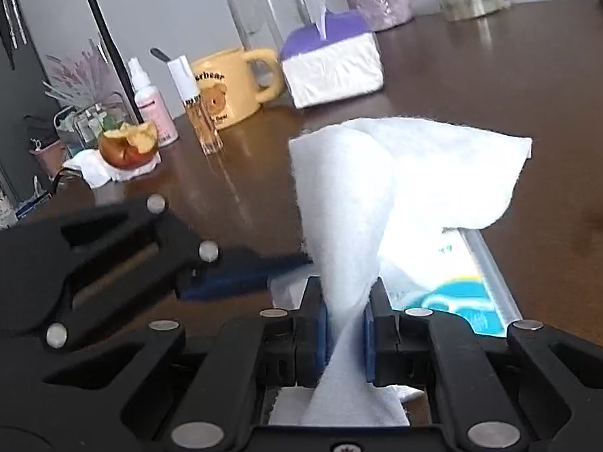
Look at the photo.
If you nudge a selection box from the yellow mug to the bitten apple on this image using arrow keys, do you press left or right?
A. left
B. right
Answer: A
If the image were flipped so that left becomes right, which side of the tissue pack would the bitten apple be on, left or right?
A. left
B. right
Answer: B
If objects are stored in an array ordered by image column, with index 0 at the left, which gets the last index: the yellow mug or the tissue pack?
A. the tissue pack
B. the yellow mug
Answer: A
